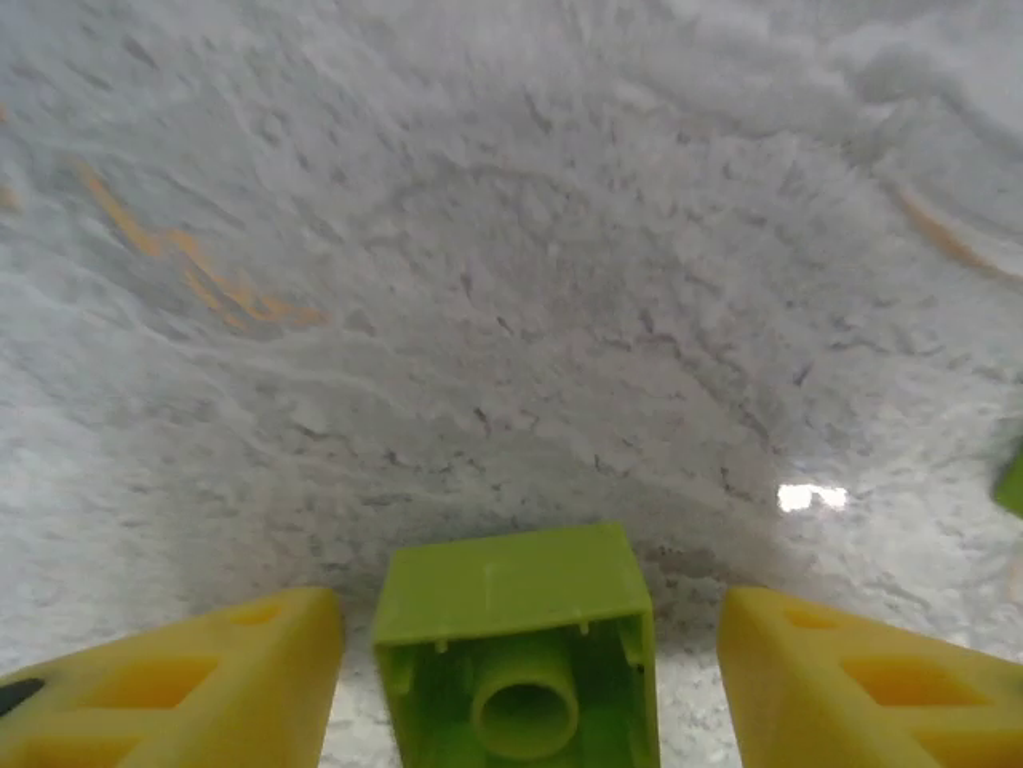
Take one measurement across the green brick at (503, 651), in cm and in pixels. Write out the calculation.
Actual span ≈ 3.2 cm
Edge pixels: (375, 658), (653, 644)
Span in pixels = √((653 − 375)² + (658 − 644)²) = 278 px
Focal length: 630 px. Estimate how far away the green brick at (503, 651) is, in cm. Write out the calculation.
Distance from the camera = focal length × actual span / span in pixels = 630 × 3.2 / 278 = 7.3 cm
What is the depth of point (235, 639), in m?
0.072
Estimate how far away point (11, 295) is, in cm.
7.9
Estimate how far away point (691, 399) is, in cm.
8.7
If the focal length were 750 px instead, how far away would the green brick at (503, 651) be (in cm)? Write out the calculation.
Distance from the camera = focal length × actual span / span in pixels = 750 × 3.2 / 278 = 8.6 cm
